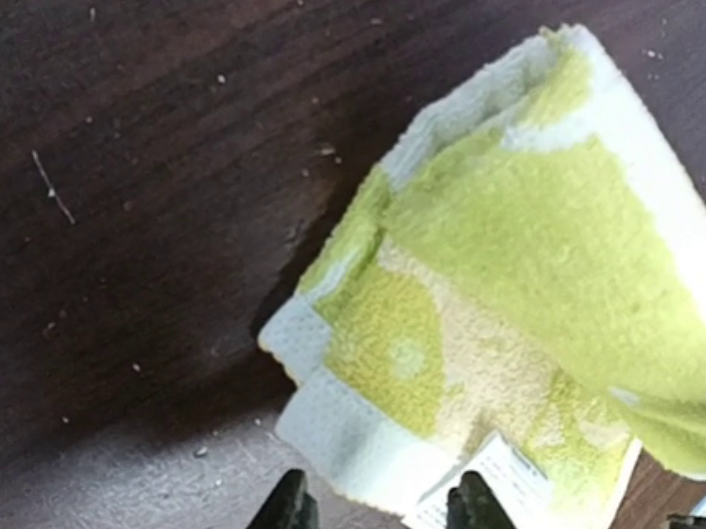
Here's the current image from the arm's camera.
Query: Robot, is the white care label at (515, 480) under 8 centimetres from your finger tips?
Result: yes
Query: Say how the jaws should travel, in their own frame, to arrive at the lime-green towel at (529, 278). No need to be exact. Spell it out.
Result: right three centimetres, up three centimetres, forward three centimetres
